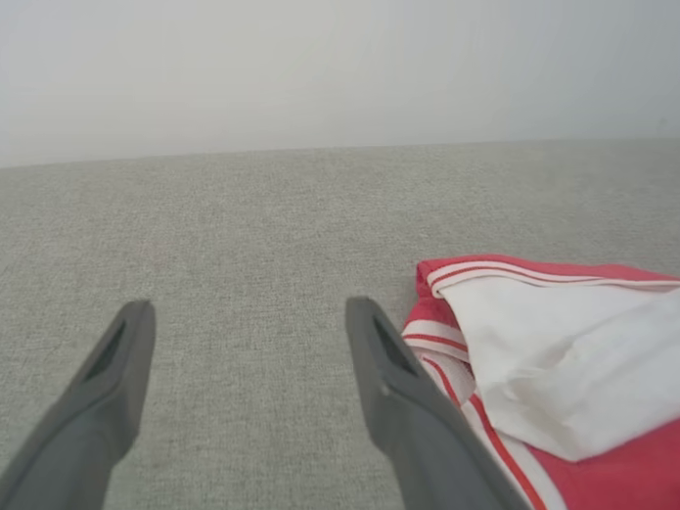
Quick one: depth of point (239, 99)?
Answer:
About 532 millimetres
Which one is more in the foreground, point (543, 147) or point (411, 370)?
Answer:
Point (411, 370)
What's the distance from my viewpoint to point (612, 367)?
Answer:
About 177 millimetres
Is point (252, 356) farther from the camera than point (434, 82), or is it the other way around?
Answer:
Point (434, 82)
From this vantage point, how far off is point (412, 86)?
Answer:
About 572 millimetres
